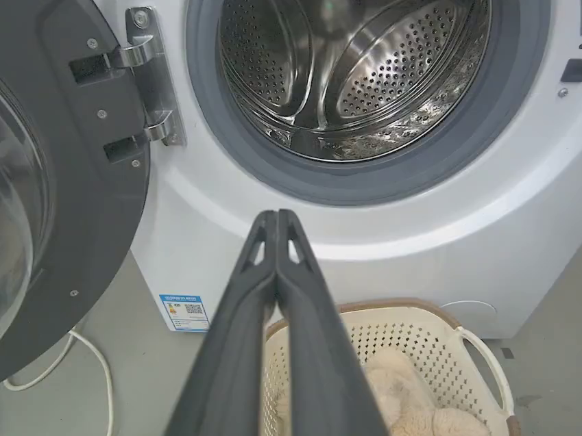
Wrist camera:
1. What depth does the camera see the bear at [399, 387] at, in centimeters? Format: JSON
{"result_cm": 45.9}
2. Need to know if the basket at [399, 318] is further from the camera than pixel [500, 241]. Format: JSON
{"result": true}
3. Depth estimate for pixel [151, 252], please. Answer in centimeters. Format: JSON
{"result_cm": 48.1}
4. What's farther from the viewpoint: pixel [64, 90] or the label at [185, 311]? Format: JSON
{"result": "label at [185, 311]"}
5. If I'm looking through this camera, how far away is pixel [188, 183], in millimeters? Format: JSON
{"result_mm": 416}
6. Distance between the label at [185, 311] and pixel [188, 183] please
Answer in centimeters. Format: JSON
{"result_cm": 26.7}
